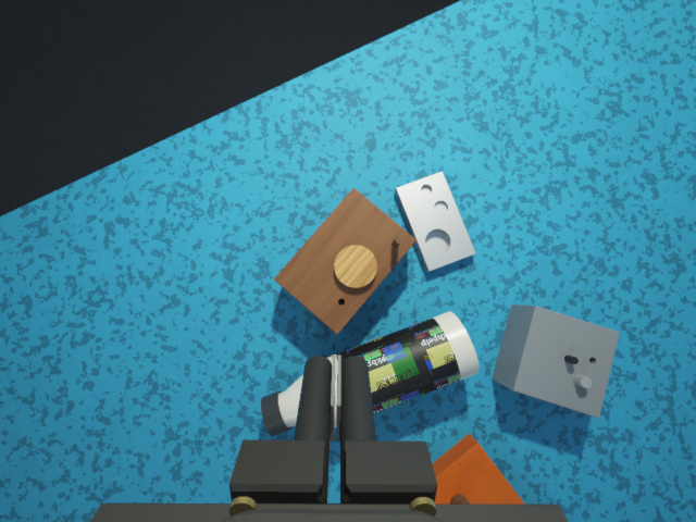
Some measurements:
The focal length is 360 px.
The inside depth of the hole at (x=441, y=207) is 0.3 centimeters.
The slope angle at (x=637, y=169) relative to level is 0°.
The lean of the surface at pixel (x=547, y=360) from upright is 90°.
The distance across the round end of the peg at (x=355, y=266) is 3.2 centimeters.
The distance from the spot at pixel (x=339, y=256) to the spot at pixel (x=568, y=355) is 18.5 centimeters.
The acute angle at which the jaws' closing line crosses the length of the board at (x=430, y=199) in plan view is 68°.
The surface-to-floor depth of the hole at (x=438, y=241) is 0.8 centimeters.
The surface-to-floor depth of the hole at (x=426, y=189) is 0.4 centimeters.
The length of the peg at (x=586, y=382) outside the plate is 0.9 centimeters.
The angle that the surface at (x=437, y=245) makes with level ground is 0°.
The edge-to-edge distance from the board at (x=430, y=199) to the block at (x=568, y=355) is 5.4 centimeters.
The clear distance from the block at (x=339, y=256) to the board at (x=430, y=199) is 0.7 centimeters.
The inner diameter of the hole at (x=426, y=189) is 1.0 centimeters.
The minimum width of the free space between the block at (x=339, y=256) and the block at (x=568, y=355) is 10.2 centimeters.
